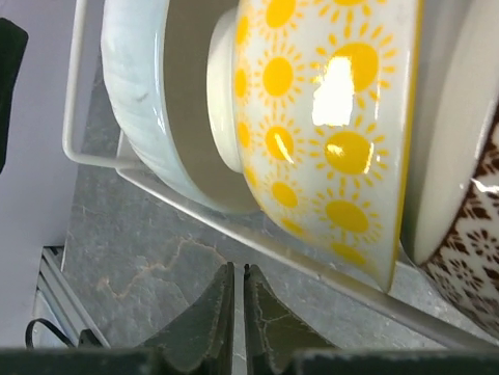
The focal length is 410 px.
What left-right shift would put the TCP in line with the brown-patterned bowl seen at (491, 238), in centimetres?

4.4 right

What is the lateral distance, with direction, from the gripper tips to the yellow sunburst bowl seen at (311, 64), in centimetres?

1.6 right

